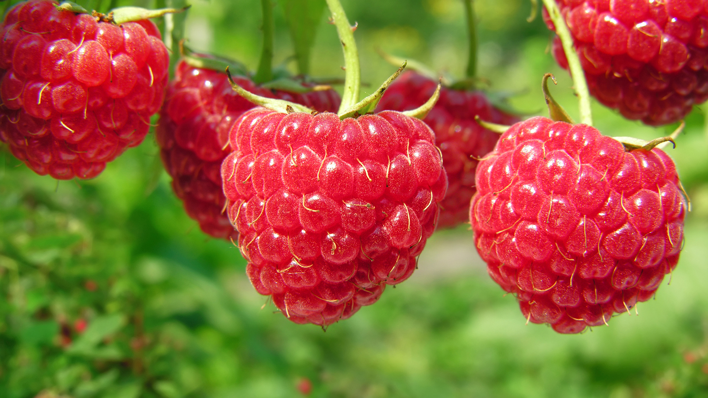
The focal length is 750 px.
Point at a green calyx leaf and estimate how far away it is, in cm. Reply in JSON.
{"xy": [267, 101], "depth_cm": 7.7}
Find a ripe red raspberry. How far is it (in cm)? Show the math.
Pixel: (330, 205)
Edges: (240, 248), (438, 156)
Span in pixels = sqrt((438 - 240)**2 + (248 - 156)**2) = 218 px
Physical span ~ 2.1 cm
Depth = focal length * physical span / span in pixels = 750 * 2.1 / 218 = 7.2 cm
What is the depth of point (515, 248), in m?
0.075
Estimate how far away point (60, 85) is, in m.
0.073
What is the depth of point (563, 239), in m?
0.074
